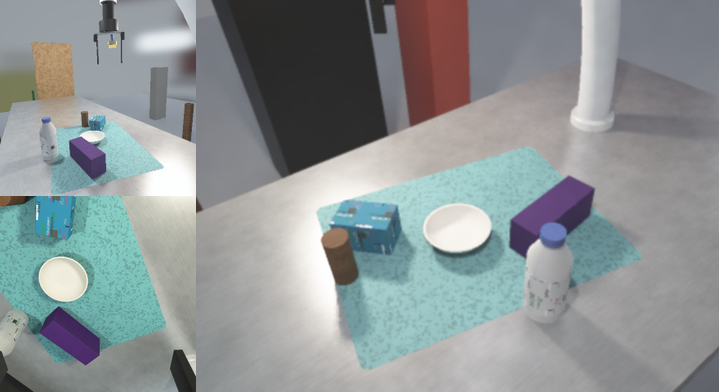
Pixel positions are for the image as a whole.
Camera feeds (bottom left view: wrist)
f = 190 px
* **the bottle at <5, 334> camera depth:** 40.6 cm
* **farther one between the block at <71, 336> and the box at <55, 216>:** the block
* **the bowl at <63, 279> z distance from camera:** 43.8 cm
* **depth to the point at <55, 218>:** 32.9 cm
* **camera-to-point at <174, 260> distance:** 41.6 cm
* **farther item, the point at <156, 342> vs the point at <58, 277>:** the point at <156, 342>
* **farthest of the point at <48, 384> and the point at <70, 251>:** the point at <48, 384>
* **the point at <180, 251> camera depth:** 40.7 cm
